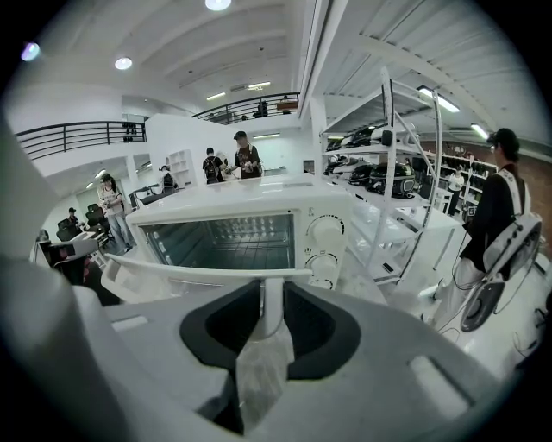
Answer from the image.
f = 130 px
the spot at x=234, y=103 distance from lens ... 3.97 metres
d(the toaster oven seen at x=251, y=192, the spot at x=272, y=203) ... 0.05 metres
the spot at x=182, y=154 depth estimate ... 3.38 metres
